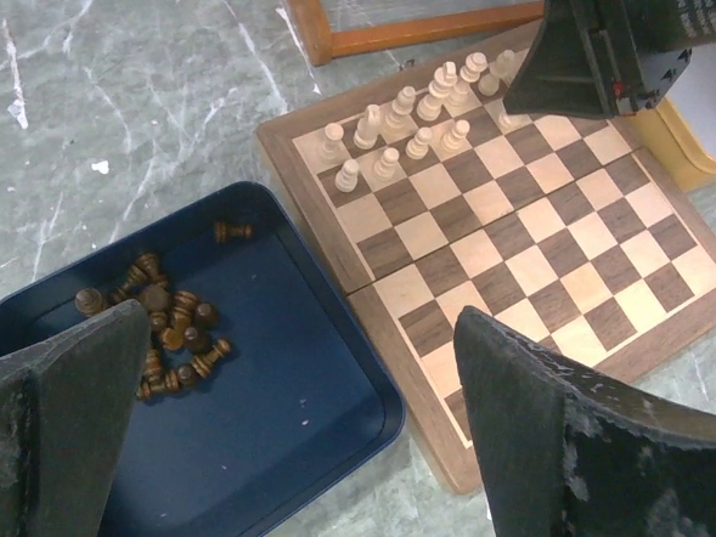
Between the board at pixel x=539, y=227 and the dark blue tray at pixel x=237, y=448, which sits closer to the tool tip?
The dark blue tray.
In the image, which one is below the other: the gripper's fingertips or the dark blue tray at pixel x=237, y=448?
The dark blue tray at pixel x=237, y=448.
